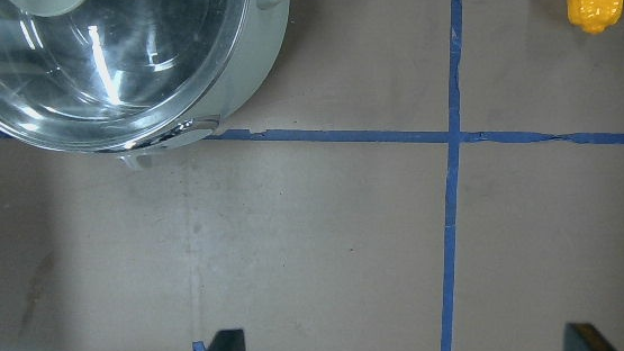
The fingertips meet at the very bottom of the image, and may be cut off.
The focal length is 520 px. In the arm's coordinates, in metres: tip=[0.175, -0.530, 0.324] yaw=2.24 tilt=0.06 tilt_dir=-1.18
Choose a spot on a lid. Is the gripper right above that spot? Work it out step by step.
Lid: at (86, 45)
Going straight down, the gripper lands at: (397, 185)
Gap right in the picture ≈ -0.232 m
Gap up in the picture ≈ 0.123 m
Picture right, in the arm's axes = (cos(yaw), sin(yaw)) = (cos(2.24), sin(2.24)) = (-0.620, 0.784)
Picture up, in the arm's axes = (-sin(yaw), cos(yaw)) = (-0.784, -0.620)
Move = gap right × picture right + gap up × picture up = -0.232 × (-0.620, 0.784) + 0.123 × (-0.784, -0.620) = (0.047, -0.258) m
Target = tip + move = (0.175, -0.530) + (0.047, -0.258) = (0.222, -0.788) m
Distance to move = √(0.047² + (-0.258)²) = 0.262 m
Lined up (within 0.02 m)? 0.262 ≥ 0.02, so no
